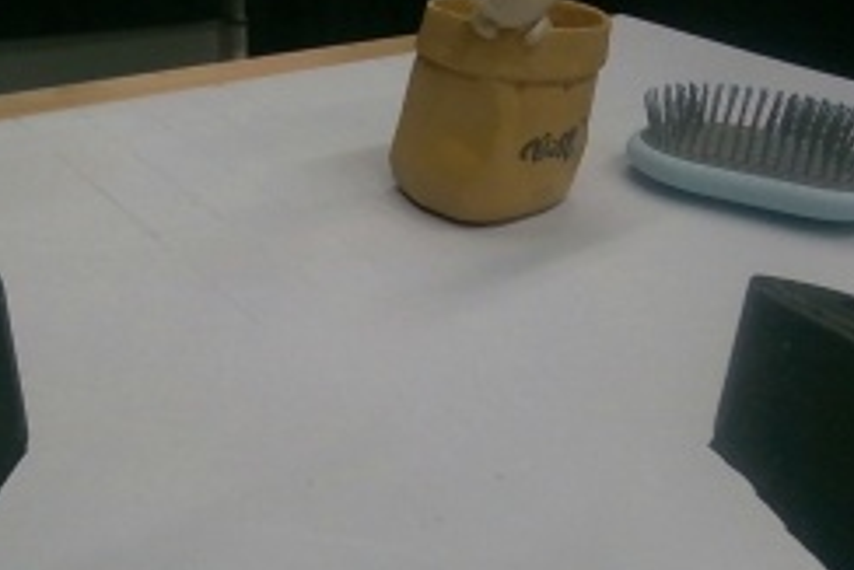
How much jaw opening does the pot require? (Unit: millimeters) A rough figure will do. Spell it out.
Seventy-six millimetres.
